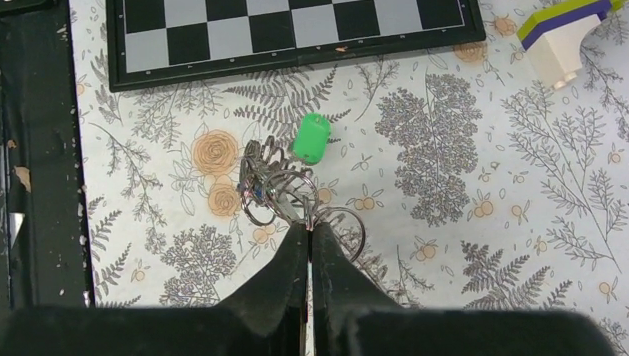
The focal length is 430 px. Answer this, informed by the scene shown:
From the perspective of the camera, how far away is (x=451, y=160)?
360mm

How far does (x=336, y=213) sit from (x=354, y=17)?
0.166 metres

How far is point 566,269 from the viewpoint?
340mm

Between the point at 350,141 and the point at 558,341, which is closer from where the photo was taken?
the point at 558,341

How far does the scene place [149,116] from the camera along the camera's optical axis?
373mm

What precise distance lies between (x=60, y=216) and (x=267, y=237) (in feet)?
0.570

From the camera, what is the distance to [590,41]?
37.9cm

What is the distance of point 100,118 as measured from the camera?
373 mm

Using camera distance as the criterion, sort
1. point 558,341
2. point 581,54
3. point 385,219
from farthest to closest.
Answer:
point 581,54
point 385,219
point 558,341

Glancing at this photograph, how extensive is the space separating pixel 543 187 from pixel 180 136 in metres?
0.306

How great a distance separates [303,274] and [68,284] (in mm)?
320

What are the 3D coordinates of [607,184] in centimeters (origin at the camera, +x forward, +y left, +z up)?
(35.4, -24.1, -0.5)

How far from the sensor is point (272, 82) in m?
0.377

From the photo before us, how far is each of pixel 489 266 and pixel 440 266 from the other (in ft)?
0.128

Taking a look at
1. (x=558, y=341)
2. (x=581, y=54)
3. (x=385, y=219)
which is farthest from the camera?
(x=581, y=54)

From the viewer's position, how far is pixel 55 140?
14.55 inches

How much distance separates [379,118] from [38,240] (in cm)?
30.1

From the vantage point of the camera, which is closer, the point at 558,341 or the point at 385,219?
the point at 558,341

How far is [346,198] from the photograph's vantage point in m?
0.355

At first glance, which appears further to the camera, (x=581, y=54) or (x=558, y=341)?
(x=581, y=54)

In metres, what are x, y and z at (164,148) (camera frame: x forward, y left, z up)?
(0.367, 0.128, 0.025)

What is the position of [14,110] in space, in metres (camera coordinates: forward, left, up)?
(0.375, 0.263, 0.059)

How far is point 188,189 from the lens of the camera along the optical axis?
36.0 cm
